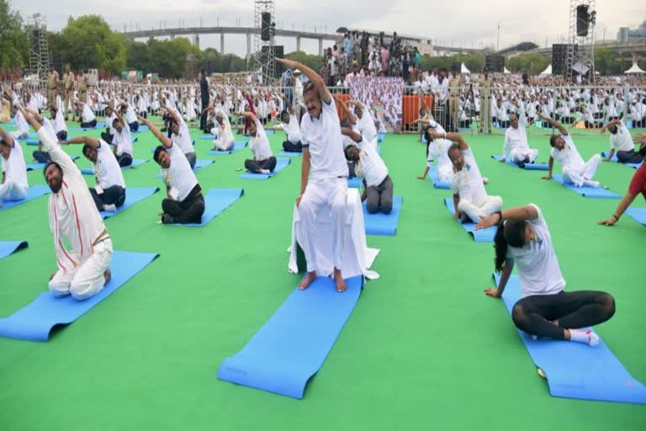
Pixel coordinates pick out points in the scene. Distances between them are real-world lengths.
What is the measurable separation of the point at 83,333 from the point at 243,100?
56.2 ft

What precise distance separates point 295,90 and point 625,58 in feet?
217

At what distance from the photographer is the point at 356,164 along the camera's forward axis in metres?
8.91

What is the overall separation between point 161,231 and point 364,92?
1201cm

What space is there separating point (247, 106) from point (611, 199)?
1384cm

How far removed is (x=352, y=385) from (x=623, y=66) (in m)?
74.7

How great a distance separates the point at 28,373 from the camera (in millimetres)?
4098

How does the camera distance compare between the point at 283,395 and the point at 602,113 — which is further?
the point at 602,113

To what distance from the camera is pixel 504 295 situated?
519 centimetres

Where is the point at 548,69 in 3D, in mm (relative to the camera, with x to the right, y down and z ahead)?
(15894, -10271, 40594)

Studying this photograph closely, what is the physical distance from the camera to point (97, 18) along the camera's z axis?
65.5m

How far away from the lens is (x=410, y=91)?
61.1ft

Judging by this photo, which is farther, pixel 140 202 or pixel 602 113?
pixel 602 113

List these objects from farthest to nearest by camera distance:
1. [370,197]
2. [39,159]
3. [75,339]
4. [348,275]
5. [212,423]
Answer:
[39,159], [370,197], [348,275], [75,339], [212,423]

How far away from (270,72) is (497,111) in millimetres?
22377

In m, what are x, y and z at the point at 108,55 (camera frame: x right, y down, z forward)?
(-22.49, -16.83, 60.59)

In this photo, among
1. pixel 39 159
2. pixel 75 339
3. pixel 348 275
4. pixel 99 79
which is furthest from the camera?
pixel 99 79

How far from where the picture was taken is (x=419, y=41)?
6319 cm

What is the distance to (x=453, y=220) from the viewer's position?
8.05m

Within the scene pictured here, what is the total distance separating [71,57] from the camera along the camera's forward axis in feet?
178

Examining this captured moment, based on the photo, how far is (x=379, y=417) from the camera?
11.4 ft

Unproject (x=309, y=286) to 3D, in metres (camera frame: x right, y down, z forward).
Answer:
(-0.13, 0.68, 5.55)

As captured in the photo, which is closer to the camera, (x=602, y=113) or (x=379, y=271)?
(x=379, y=271)
